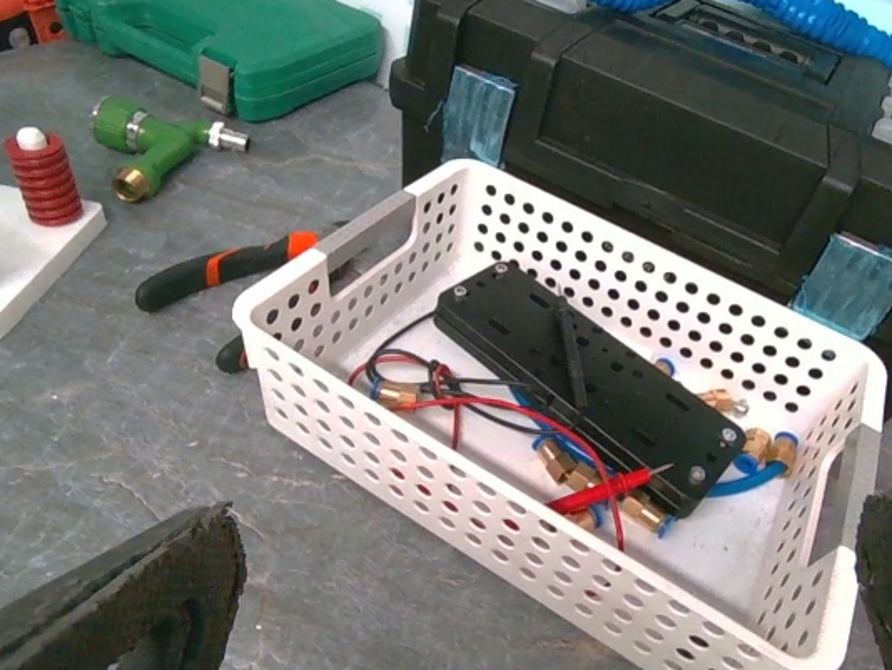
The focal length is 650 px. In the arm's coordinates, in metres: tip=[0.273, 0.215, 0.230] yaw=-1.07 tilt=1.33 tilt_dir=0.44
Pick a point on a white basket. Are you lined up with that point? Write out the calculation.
White basket: at (496, 538)
Going straight down, the gripper lands: below the image
Error right in the image ≈ 0.023 m
Error up in the image ≈ 0.100 m
Image right, in the arm's axes = (cos(yaw), sin(yaw)) = (cos(-1.07), sin(-1.07)) = (0.480, -0.877)
Image up, in the arm's axes = (-sin(yaw), cos(yaw)) = (0.877, 0.480)
Move = error right × image right + error up × image up = 0.023 × (0.480, -0.877) + 0.100 × (0.877, 0.480) = (0.099, 0.028) m
New position = tip + move = (0.273, 0.215) + (0.099, 0.028) = (0.372, 0.243) m
Distance to move = √(0.099² + 0.028²) = 0.103 m
Lined up (within 0.02 m)? 0.103 ≥ 0.02, so no
